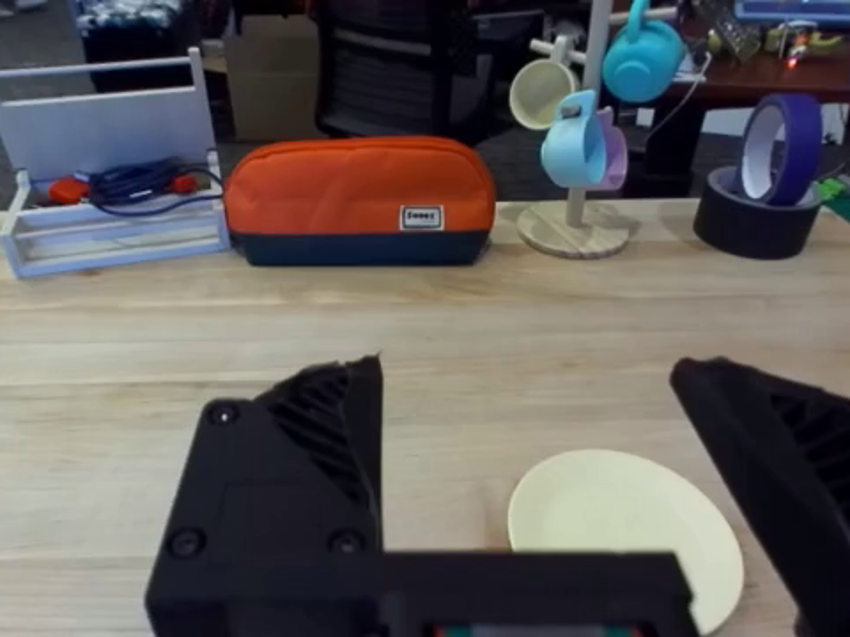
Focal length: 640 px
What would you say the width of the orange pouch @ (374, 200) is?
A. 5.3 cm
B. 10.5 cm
B.

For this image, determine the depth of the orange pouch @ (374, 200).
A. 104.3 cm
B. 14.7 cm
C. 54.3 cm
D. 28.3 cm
C.

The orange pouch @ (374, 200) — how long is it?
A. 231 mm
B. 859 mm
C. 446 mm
A.

